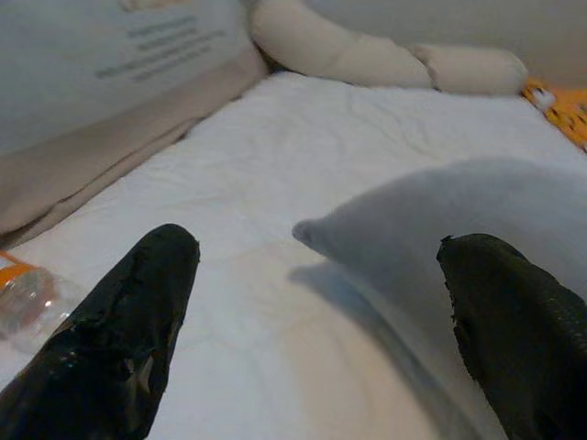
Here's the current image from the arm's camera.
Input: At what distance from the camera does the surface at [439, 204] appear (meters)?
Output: 0.251 m.
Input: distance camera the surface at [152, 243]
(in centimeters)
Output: 8.6 cm.
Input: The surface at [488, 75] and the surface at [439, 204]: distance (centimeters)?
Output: 87.3 cm.
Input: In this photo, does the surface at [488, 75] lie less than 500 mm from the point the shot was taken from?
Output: No.
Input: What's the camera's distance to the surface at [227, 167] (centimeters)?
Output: 55.5 cm.
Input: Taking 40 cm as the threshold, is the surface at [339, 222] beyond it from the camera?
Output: No.
